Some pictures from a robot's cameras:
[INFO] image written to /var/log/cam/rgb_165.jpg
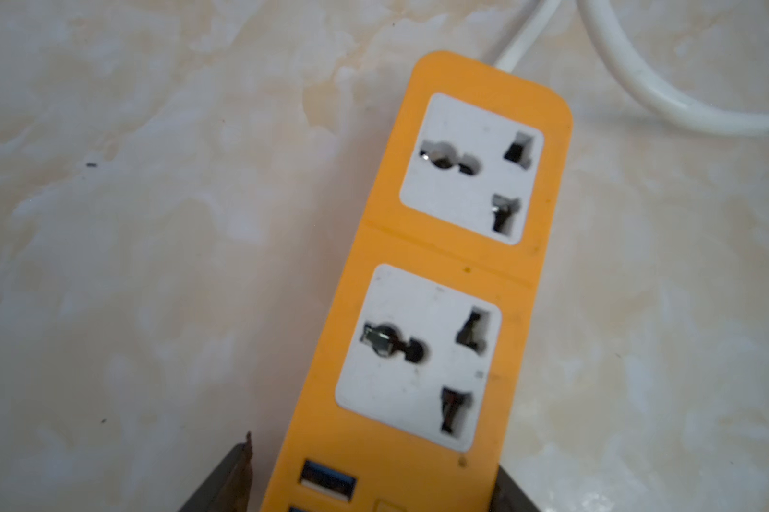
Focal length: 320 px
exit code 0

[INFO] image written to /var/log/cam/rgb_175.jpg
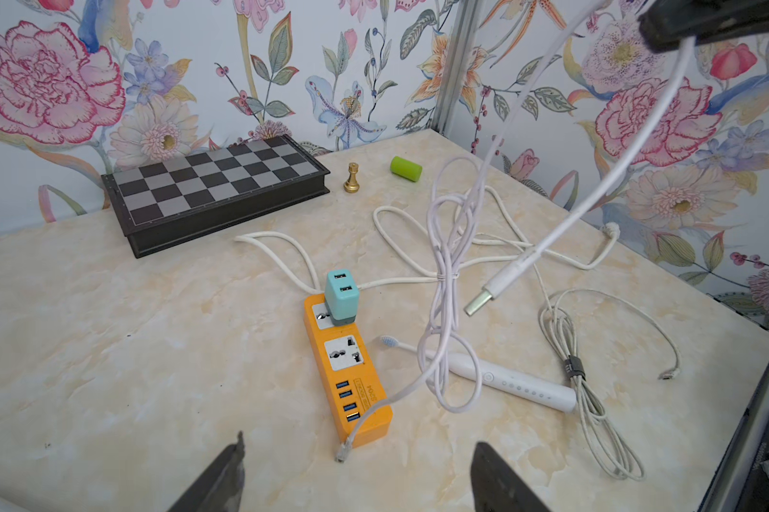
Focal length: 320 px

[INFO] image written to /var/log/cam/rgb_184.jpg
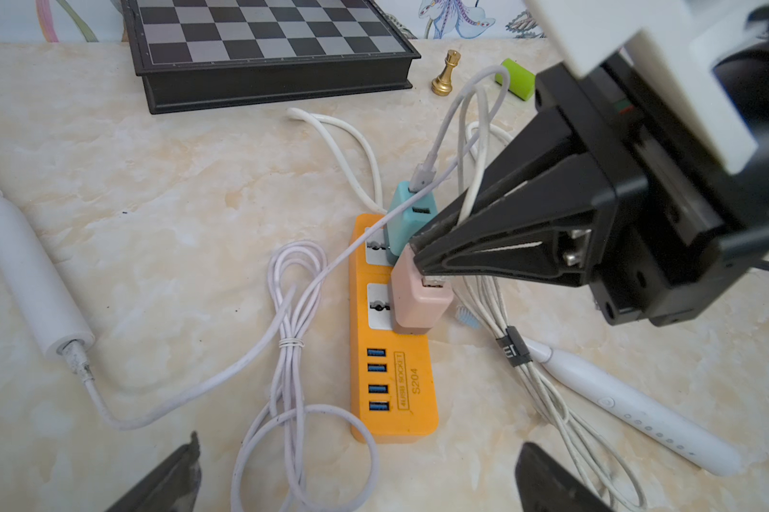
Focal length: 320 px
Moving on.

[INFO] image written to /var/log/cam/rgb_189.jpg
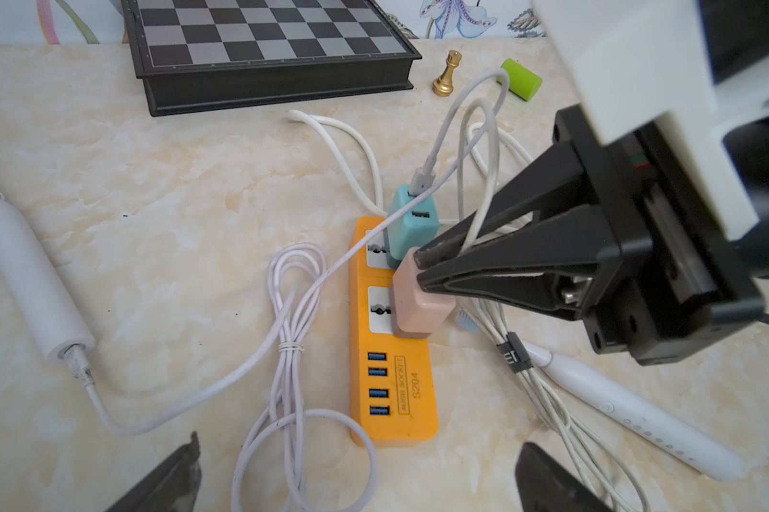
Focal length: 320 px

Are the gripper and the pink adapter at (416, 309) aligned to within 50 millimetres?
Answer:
Yes
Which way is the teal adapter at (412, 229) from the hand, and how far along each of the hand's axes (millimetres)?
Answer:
right: 33, up: 22, forward: 136
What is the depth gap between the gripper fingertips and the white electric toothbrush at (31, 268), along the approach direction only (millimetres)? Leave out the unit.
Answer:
129
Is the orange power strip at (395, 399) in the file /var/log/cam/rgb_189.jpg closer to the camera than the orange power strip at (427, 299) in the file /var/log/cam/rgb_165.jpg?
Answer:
No
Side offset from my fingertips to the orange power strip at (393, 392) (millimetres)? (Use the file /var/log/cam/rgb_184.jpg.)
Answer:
right: 21
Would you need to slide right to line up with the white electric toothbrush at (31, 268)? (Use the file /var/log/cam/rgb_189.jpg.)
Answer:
No
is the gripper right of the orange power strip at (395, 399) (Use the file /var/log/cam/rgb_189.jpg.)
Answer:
No
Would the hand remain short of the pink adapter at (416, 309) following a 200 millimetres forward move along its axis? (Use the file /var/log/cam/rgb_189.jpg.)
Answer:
No
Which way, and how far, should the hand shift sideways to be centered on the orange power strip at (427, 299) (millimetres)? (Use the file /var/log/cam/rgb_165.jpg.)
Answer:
right: 16
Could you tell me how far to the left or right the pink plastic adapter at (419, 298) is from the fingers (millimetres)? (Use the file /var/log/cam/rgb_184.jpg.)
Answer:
right: 33
